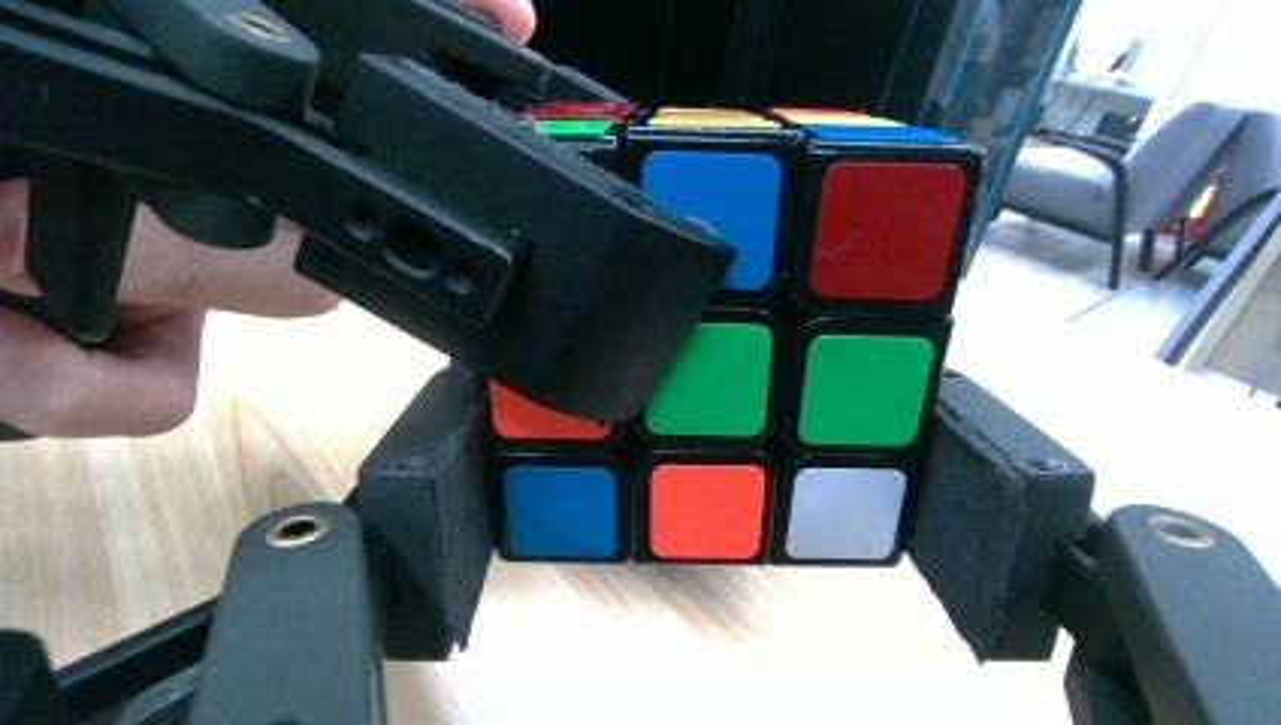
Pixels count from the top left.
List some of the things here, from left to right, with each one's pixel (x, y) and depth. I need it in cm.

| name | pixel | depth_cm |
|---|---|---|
| gray armchair | [1104, 194] | 270.8 |
| gray armchair | [1252, 164] | 282.6 |

